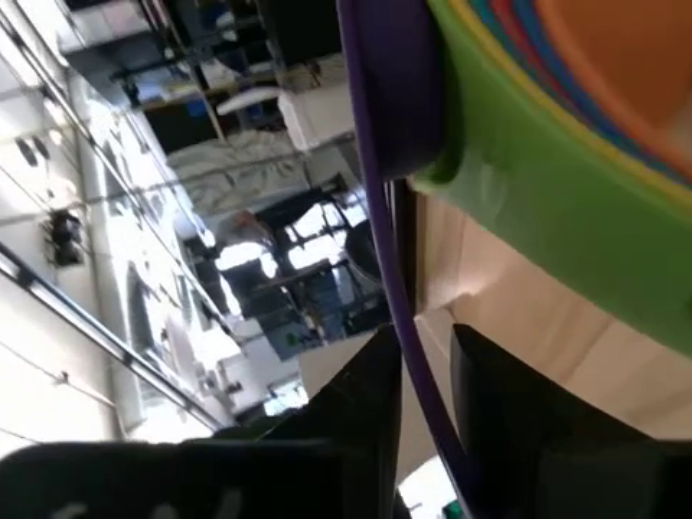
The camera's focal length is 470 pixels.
> depth of the spot at pixel (325, 176)
Measure in feet. Digits only.
15.6
> What depth would a depth sensor at the camera report for the spot at pixel (545, 294) (feet)? Digits only.
0.8
> Need to know the nearer one: the spot at pixel (423, 330) or the spot at pixel (257, 400).
spot at pixel (423, 330)
> How far off is the spot at pixel (105, 25) from the spot at pixel (22, 61) (feet)? Digits only.
2.4
